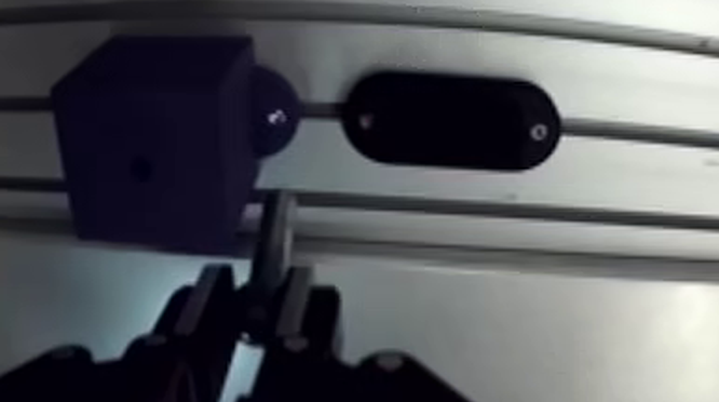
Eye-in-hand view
Taking depth into account, what's the distance between pixel (x=21, y=276) and pixel (x=367, y=319)? Use a full sentence. Answer: The Euclidean distance from pixel (x=21, y=276) to pixel (x=367, y=319) measures 21.2 centimeters.
What depth would a depth sensor at the camera report for pixel (x=406, y=272)? Use a full sentence. Answer: Relative to the camera, pixel (x=406, y=272) sits at a depth of 37.7 centimeters.
How distant is pixel (x=151, y=181) from pixel (x=406, y=272)? Use a full sentence. Answer: Going straight from pixel (x=406, y=272) to pixel (x=151, y=181) covers 14.8 centimeters.
Between pixel (x=610, y=185) and pixel (x=541, y=248), what's the distance? Use a full sentence. Answer: Measured in 3D, the distance from pixel (x=610, y=185) to pixel (x=541, y=248) is 5.2 centimeters.
Which is closer to the camera if you compare pixel (x=541, y=248) and pixel (x=151, y=181)? Use a full sentence. Answer: Between pixel (x=541, y=248) and pixel (x=151, y=181), the one that comes first in depth is pixel (x=151, y=181).
Does pixel (x=21, y=276) fall at a range of less than 56 centimeters from the camera? (yes/no) Answer: yes
I'd like the distance from the camera to pixel (x=610, y=185). Use a full sentence. Answer: In this image, the depth of pixel (x=610, y=185) is roughly 35.4 centimeters.
